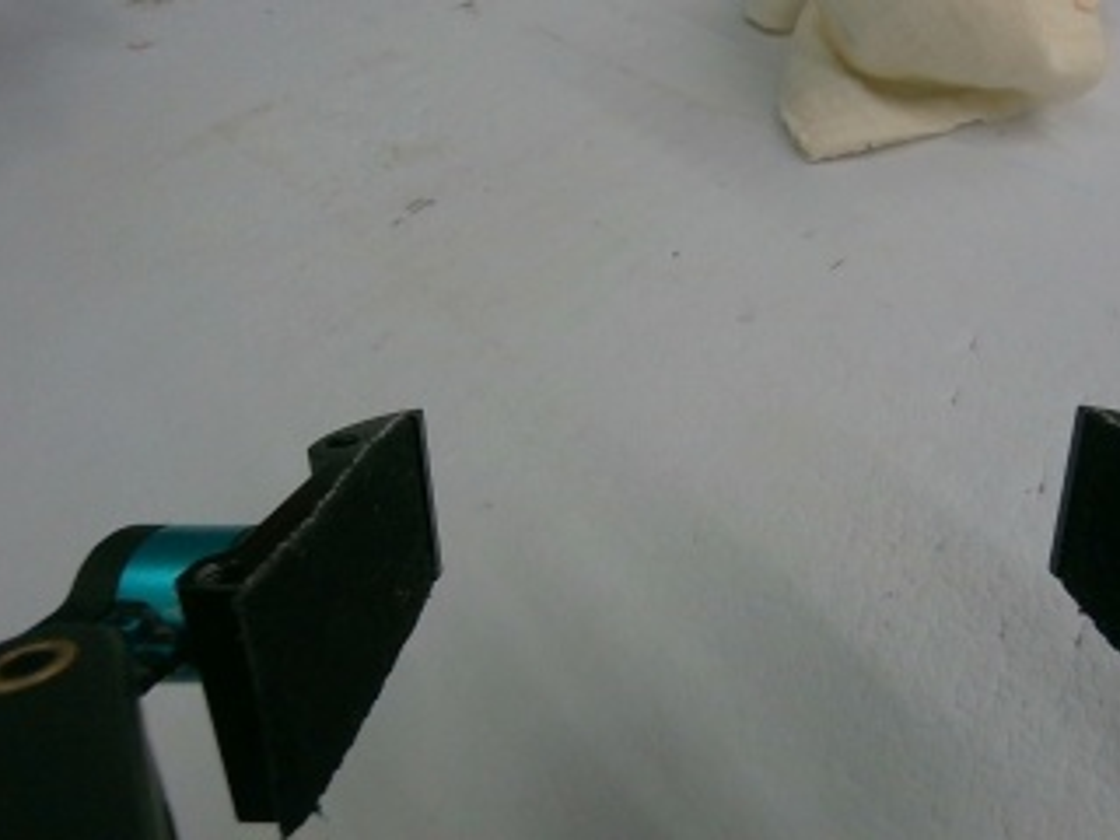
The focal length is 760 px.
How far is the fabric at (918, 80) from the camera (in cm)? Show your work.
Physical size ~ 9.3 cm
Edge pixels: (785, 80), (1097, 80)
Size in the image = 1097 - 785 = 312 px
Depth = focal length * physical size / size in the image = 760 * 9.3 / 312 = 22.7 cm
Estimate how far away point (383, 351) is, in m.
0.192
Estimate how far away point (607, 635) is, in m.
0.141
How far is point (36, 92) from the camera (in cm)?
29.3
